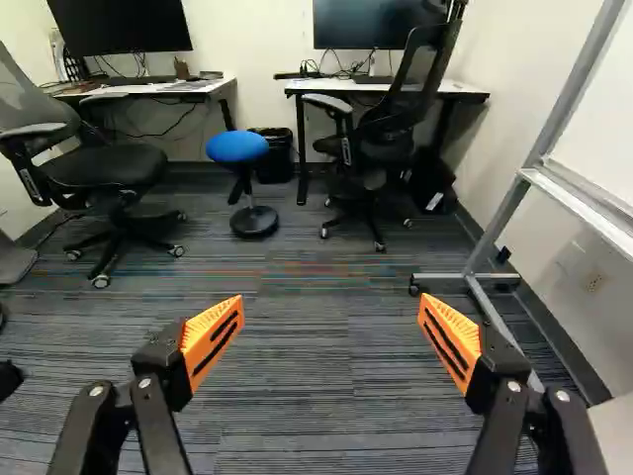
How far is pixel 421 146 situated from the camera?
6.640ft

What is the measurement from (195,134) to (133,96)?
0.780 meters

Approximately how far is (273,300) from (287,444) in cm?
58.1

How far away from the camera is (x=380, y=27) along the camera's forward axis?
1.395 meters

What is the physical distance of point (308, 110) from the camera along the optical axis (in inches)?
74.41

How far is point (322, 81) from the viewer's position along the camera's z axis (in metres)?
1.544

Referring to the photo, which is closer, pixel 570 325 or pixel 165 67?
pixel 570 325

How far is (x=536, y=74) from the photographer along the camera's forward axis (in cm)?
108.8

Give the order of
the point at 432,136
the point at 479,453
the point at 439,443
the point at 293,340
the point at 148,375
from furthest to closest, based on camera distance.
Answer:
the point at 432,136
the point at 293,340
the point at 439,443
the point at 148,375
the point at 479,453

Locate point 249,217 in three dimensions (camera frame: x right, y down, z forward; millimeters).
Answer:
(-508, -213, 1575)

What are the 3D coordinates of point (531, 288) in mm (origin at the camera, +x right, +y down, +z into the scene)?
(986, 189, 1118)

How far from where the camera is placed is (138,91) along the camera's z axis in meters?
1.304

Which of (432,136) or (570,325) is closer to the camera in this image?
(570,325)

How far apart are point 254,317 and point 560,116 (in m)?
1.323

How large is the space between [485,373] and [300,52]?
2.117m

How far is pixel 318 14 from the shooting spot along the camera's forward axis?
1356mm

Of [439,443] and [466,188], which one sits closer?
[439,443]

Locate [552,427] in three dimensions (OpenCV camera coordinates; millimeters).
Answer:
(94, 74, 94)

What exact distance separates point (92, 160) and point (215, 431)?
4.269 feet

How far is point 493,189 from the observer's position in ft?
4.560

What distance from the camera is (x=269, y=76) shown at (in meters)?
1.736

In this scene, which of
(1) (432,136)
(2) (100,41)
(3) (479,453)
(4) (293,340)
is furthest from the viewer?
(1) (432,136)

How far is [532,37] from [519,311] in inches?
52.54
